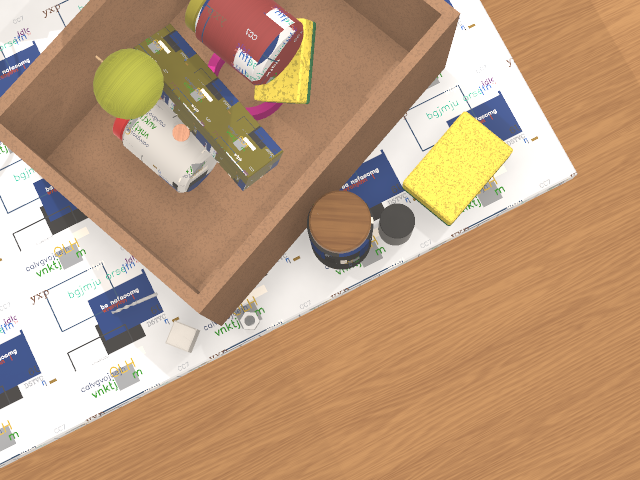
Input: dist the jar near [340, 229] to the surface at [469, 158]? Roughly is fine. Answer in a sentence.
Output: That's roughly 203 mm.
Input: depth from camera for the box near [211, 109]
Roughly is fine. Tell me briefly.
Output: Looks like 1057 mm.
Input: I want to know how far the sponge near [457, 168] is from the camera. Roughly is fine. Answer in a sentence.
Output: Its depth is about 1129 mm.
Input: How far back from the lens is the jar near [340, 229]? Roughly is fine. Answer in a sentence.
Output: That's 1019 mm.
Input: distance the box near [211, 109] and the sponge near [457, 168]
Roughly is fine. Tell me briefly.
Output: About 286 mm.
